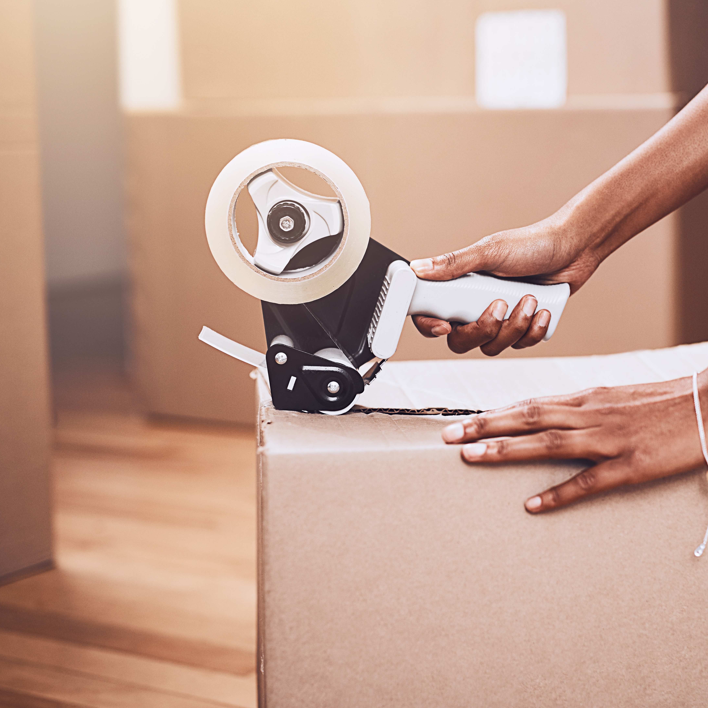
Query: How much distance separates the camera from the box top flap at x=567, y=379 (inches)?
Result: approx. 43.6 in
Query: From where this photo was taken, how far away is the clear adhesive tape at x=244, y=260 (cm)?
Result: approx. 94.2 cm
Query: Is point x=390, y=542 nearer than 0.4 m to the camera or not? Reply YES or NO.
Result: NO
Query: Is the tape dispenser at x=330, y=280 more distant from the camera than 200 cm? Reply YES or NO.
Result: NO
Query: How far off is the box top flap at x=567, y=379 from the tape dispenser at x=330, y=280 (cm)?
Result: approx. 22.6 cm
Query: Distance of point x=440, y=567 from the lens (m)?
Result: approx. 0.893 m
